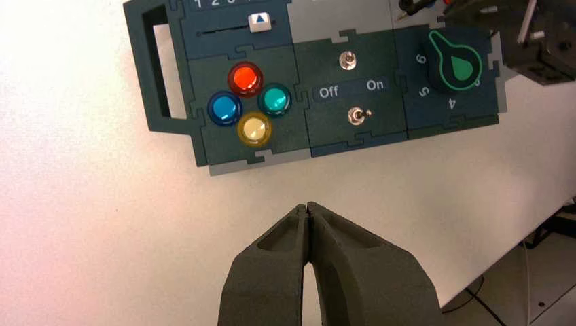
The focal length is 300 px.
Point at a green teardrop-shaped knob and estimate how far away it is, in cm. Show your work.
Location: (454, 61)
Edge pixels: (429, 62), (480, 58)
Size in the image = √((480 − 429)² + (62 − 58)²) = 51 px
Real size ≈ 4.5 cm
Distance from the camera = focal length × real size / size in the image = 300 × 4.5 / 51 = 26.5 cm
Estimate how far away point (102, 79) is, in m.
0.345
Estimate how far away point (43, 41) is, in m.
0.336
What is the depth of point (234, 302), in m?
0.069
